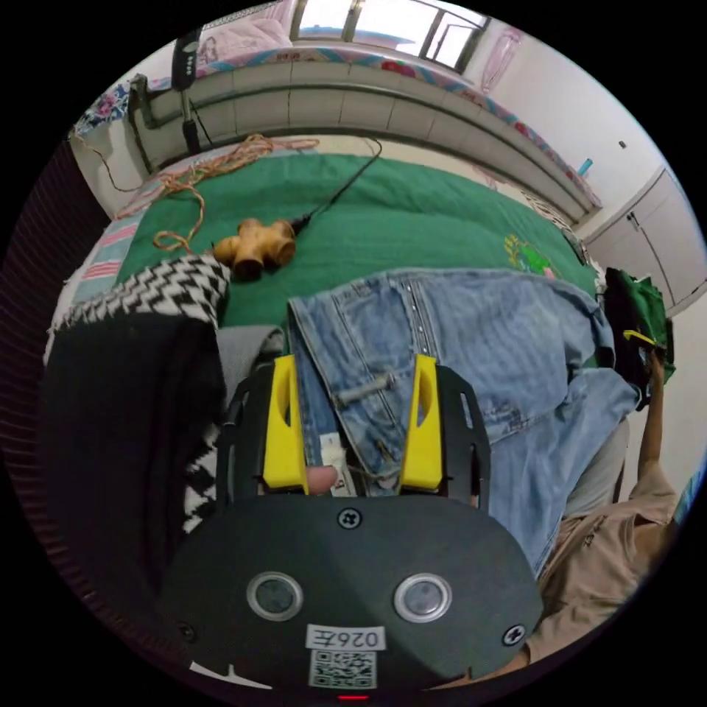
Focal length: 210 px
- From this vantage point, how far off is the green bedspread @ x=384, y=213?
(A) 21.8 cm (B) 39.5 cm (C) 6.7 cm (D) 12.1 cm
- B
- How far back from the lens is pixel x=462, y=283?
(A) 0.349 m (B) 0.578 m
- A
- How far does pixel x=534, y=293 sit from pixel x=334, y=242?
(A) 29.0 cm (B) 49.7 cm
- B
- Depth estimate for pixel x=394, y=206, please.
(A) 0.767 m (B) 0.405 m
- B
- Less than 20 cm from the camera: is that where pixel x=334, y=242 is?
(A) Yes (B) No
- B
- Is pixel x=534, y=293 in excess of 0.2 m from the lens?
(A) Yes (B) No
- A
